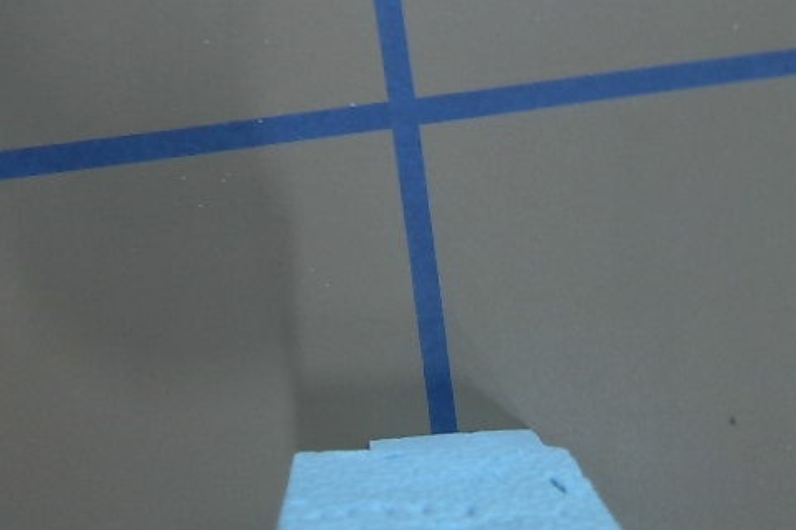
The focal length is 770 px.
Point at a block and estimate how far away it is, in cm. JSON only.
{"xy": [492, 510], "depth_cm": 19.2}
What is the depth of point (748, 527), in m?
0.294
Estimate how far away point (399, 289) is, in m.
0.277
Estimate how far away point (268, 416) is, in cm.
27.4
